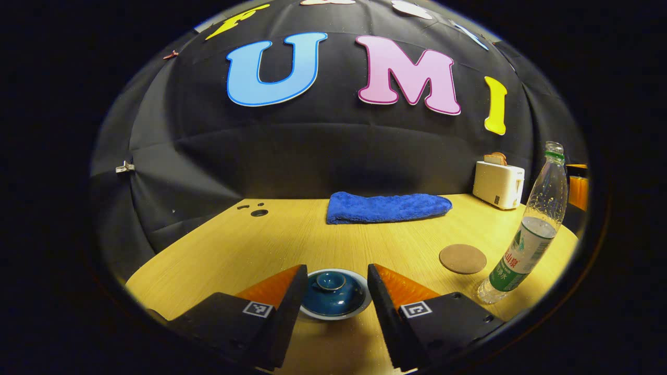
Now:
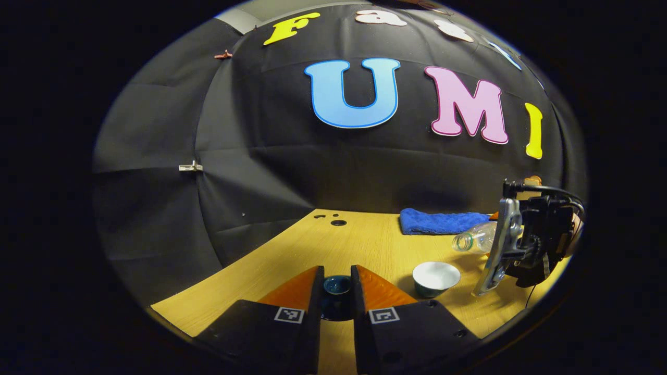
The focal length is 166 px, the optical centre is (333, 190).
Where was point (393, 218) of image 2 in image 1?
[323, 204]
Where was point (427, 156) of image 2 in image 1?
[353, 130]
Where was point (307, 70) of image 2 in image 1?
[229, 55]
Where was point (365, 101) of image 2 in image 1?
[281, 75]
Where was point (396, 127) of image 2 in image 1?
[317, 100]
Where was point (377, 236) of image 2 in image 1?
[295, 227]
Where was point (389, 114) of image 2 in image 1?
[306, 86]
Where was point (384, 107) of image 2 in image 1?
[300, 78]
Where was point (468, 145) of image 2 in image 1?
[408, 115]
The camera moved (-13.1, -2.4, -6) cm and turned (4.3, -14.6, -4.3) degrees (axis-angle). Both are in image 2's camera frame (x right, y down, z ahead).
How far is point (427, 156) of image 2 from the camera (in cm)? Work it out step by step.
In image 1: (353, 130)
Lens distortion: too large to triangulate
Depth ≈ 48.4 cm
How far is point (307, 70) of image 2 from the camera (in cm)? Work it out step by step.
In image 1: (229, 55)
Lens distortion: too large to triangulate
Depth ≈ 45.4 cm
